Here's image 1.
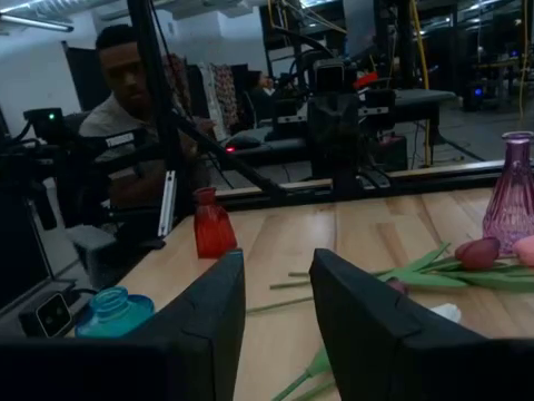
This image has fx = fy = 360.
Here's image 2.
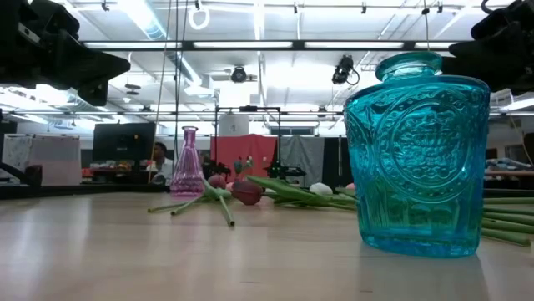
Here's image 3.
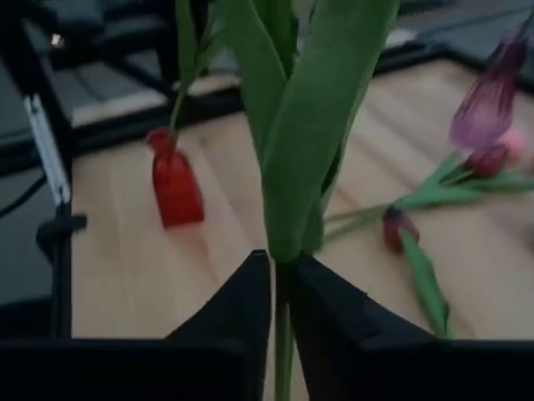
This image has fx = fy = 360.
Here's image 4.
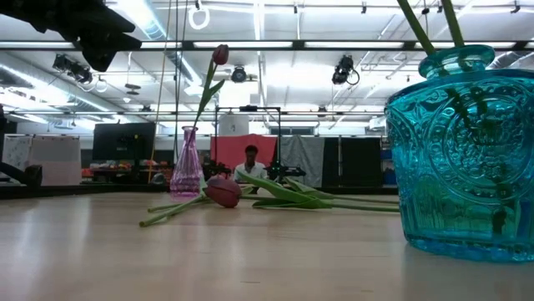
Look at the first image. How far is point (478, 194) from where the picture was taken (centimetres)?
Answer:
67.0
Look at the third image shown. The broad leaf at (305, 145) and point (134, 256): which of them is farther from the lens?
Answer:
point (134, 256)
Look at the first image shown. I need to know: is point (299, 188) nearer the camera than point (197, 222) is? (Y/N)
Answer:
N
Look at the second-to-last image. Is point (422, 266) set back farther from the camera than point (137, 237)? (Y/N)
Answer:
N
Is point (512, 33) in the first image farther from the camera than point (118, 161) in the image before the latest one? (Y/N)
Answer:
Y
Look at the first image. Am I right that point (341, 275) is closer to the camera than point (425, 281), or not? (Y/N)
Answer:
Y
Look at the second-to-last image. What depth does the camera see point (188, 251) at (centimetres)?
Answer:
39.7
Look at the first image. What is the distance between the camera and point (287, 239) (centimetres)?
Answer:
60.6
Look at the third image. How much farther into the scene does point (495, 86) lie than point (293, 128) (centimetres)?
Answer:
35.6
